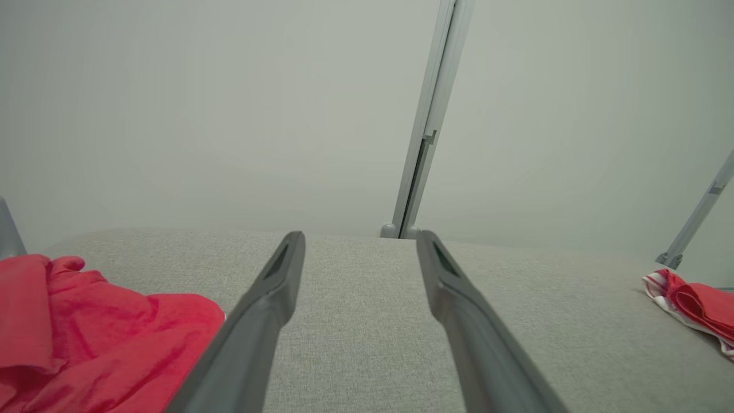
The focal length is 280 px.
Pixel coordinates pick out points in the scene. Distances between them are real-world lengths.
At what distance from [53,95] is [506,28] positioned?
0.957 meters

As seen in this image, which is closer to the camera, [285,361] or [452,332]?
[452,332]

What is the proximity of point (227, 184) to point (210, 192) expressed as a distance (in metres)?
0.048

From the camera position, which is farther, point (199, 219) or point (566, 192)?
point (566, 192)

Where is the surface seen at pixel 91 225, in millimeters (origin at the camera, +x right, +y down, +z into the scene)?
(-673, 13, 665)

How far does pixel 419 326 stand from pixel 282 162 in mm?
526

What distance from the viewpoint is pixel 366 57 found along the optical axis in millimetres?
594

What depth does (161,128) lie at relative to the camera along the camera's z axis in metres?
0.595

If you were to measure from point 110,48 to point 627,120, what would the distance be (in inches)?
48.31

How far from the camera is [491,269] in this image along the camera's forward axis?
0.397 metres

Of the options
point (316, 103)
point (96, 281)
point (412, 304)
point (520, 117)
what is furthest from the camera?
point (520, 117)

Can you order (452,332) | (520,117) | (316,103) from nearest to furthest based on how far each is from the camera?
(452,332)
(316,103)
(520,117)

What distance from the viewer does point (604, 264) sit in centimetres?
48.6

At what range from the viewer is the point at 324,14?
547mm

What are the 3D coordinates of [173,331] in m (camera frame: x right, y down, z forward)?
(-0.141, 0.082, 0.202)

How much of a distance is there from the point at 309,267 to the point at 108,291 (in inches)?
7.27

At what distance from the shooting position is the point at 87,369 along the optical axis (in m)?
0.154

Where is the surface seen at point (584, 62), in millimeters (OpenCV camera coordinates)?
(526, -380, 656)

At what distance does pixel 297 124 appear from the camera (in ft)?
2.082

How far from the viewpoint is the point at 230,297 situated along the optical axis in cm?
27.1

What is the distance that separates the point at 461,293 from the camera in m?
0.075

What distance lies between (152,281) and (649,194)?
4.171ft

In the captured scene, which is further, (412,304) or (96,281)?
(412,304)
